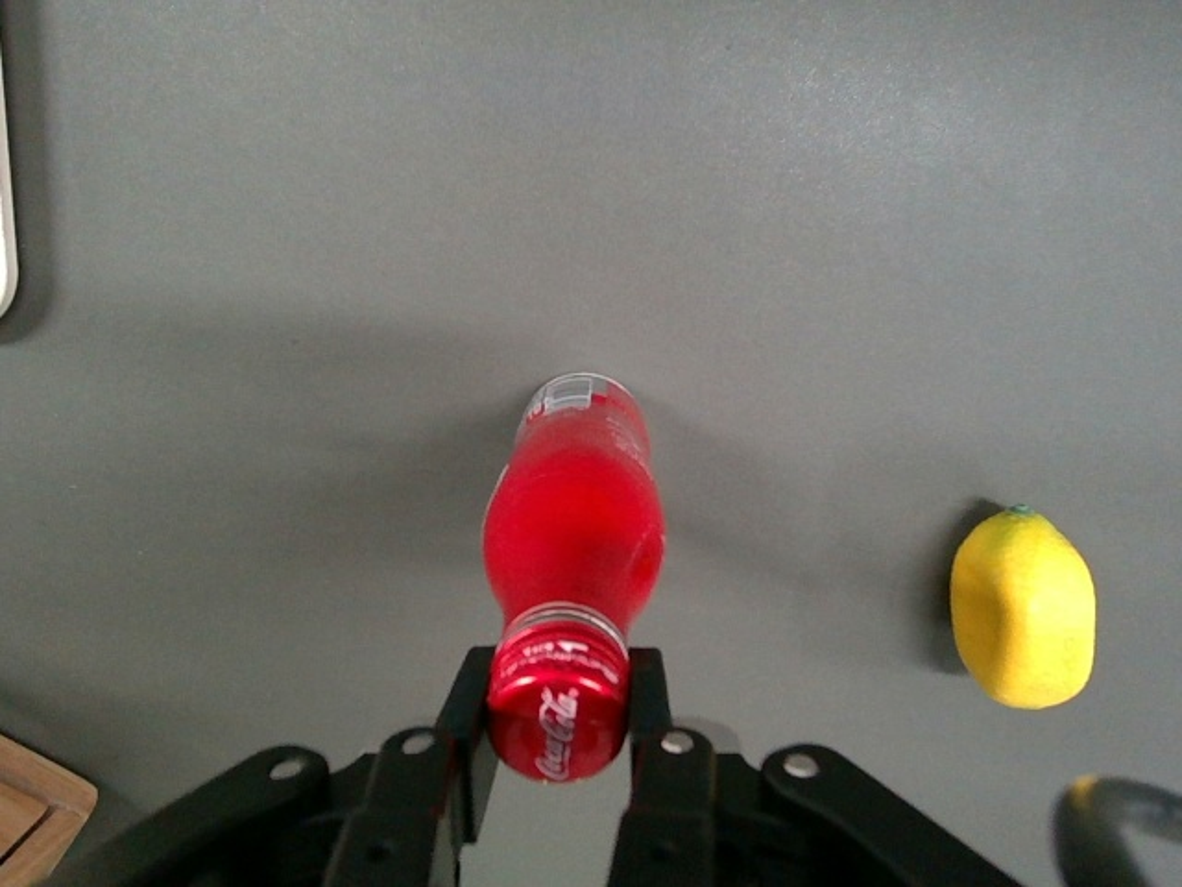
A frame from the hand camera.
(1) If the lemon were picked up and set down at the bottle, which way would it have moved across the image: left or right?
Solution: Left.
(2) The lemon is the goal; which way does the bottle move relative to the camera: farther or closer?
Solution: Farther.
